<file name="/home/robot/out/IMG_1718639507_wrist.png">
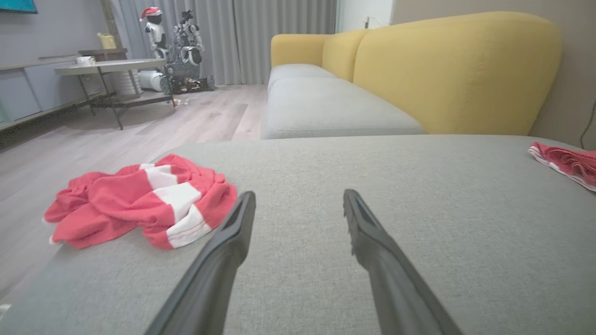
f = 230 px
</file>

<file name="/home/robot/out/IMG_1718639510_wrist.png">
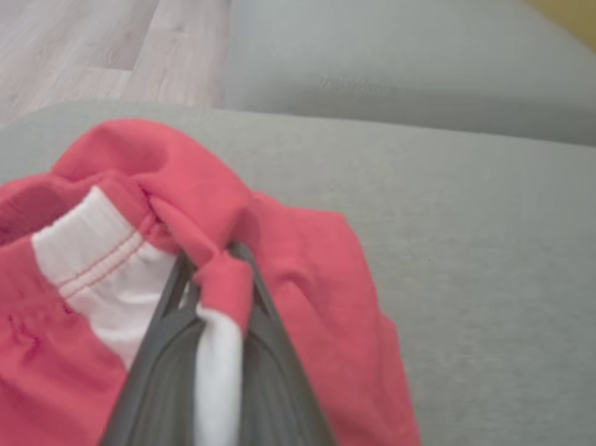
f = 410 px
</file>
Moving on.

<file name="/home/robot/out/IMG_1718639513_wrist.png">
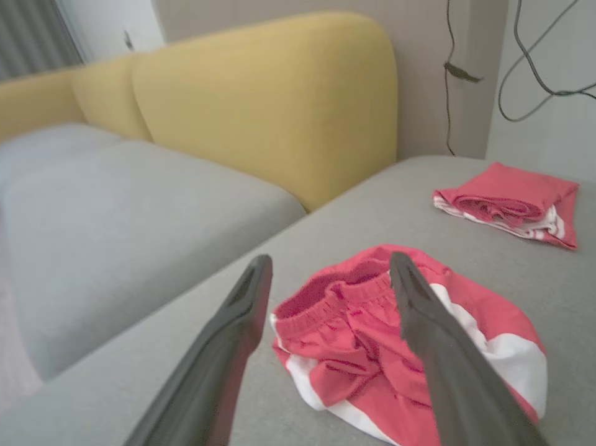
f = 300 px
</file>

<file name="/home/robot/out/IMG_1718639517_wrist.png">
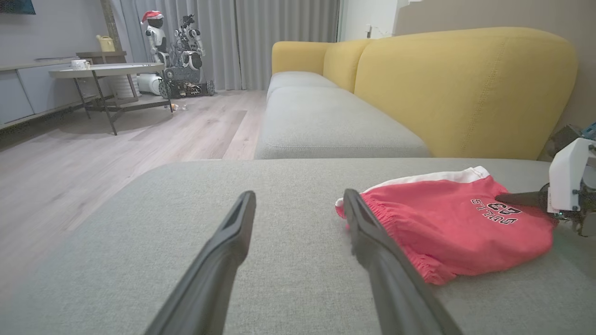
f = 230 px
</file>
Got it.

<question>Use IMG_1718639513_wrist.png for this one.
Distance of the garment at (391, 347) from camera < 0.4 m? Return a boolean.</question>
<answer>true</answer>
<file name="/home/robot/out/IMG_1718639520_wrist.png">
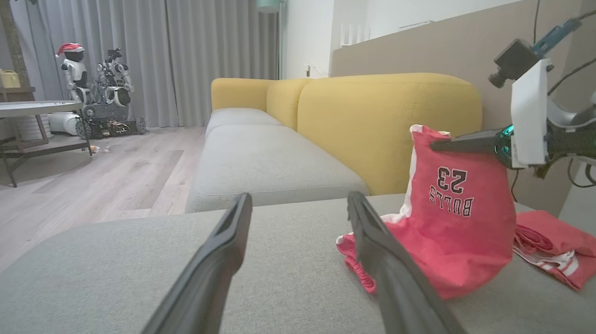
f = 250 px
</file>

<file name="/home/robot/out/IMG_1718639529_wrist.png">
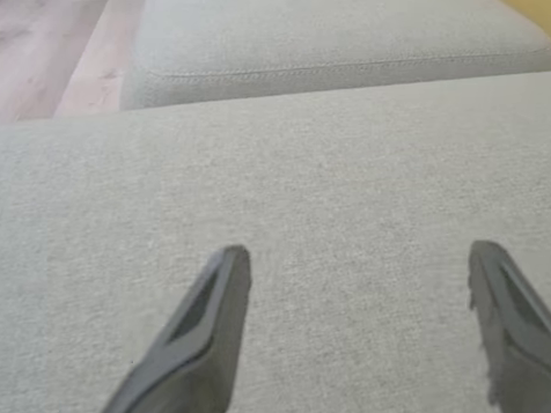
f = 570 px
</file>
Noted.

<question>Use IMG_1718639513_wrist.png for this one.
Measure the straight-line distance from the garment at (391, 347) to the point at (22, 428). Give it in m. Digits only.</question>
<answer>0.360</answer>
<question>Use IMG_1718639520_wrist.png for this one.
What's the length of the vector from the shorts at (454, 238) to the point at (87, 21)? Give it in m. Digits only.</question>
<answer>4.223</answer>
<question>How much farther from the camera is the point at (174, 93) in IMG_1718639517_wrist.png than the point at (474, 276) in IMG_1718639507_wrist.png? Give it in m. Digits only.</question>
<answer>2.668</answer>
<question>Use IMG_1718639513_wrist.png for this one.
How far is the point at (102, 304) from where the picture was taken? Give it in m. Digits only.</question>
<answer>0.502</answer>
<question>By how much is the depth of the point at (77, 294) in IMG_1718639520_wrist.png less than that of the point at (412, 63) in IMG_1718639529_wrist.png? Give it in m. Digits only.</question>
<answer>0.381</answer>
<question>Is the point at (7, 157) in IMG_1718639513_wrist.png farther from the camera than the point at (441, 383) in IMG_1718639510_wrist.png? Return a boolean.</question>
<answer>true</answer>
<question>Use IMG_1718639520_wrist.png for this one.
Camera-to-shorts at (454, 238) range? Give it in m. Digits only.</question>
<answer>0.322</answer>
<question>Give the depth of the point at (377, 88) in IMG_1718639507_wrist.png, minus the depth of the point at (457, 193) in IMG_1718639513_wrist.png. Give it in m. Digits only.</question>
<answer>0.781</answer>
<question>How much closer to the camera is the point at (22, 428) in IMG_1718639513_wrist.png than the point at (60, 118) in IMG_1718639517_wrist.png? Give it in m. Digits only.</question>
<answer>1.722</answer>
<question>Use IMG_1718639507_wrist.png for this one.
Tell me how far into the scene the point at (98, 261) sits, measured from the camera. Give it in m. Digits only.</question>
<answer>0.247</answer>
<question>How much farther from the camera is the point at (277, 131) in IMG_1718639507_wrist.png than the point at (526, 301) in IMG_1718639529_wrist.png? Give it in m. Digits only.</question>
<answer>0.659</answer>
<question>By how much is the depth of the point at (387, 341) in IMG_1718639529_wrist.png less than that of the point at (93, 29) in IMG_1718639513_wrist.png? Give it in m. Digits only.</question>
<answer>2.065</answer>
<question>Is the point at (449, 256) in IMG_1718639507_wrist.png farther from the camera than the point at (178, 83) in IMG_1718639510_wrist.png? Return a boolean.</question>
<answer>false</answer>
